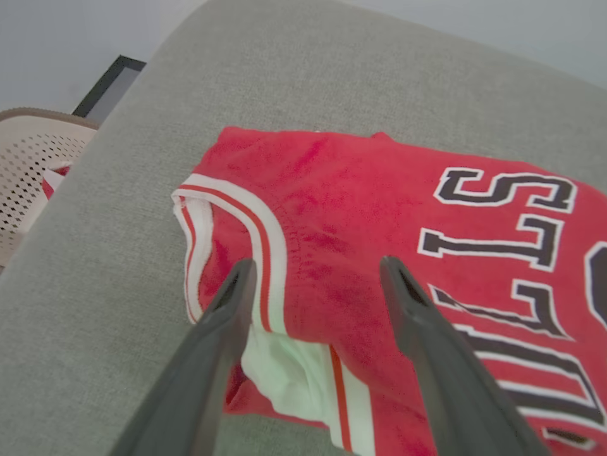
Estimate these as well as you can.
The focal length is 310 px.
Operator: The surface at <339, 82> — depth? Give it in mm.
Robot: Somewhere near 282 mm.
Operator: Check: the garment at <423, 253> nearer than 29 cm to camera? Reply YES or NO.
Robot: YES
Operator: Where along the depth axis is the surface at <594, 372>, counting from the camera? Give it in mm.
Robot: That's 123 mm.
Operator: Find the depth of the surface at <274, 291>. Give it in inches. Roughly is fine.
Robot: The depth is 6 in.
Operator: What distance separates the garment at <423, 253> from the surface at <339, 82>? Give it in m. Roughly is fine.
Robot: It's about 0.19 m.
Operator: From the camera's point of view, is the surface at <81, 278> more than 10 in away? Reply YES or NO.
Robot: NO
